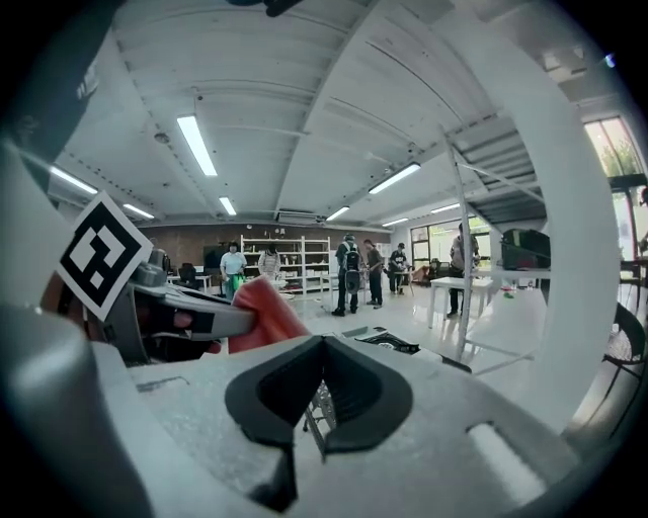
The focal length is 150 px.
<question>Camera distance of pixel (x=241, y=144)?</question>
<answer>1.78 meters.</answer>
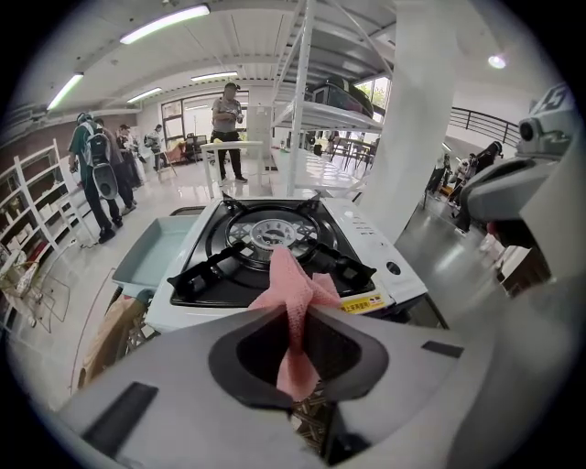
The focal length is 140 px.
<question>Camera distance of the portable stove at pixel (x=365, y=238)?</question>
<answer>0.20 meters.</answer>
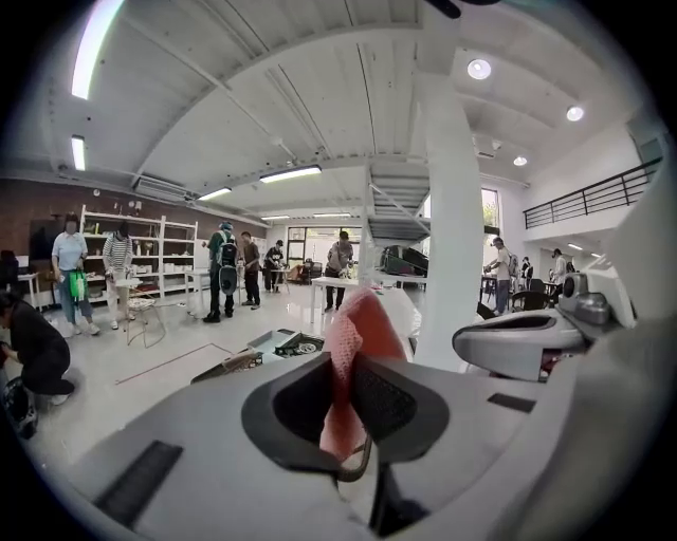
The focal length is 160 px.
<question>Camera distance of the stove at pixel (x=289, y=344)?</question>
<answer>0.66 meters.</answer>
